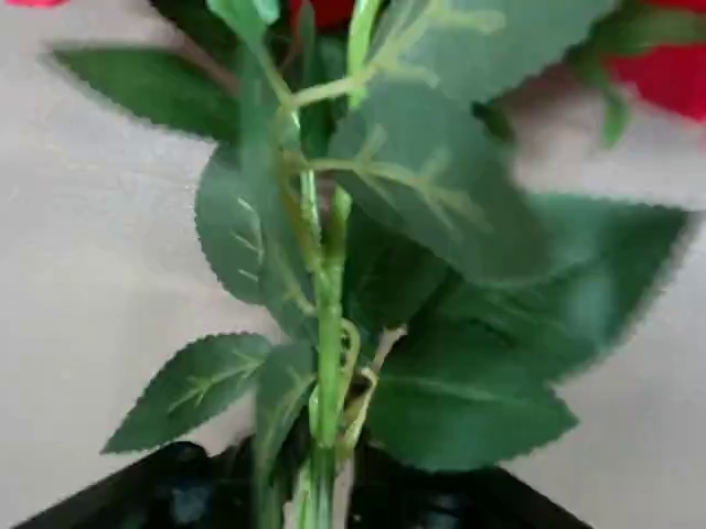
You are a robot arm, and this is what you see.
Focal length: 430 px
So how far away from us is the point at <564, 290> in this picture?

7.9 centimetres

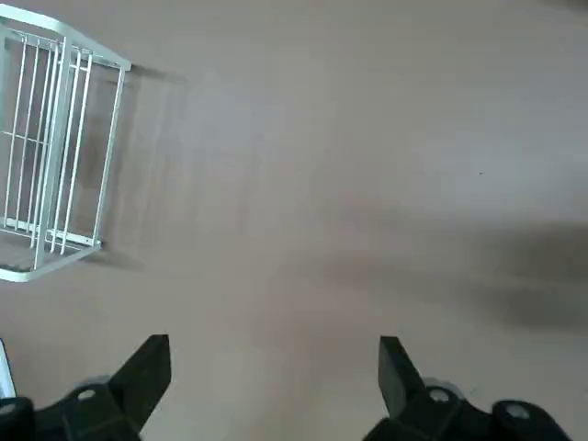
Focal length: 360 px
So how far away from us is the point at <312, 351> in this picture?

63.8 centimetres

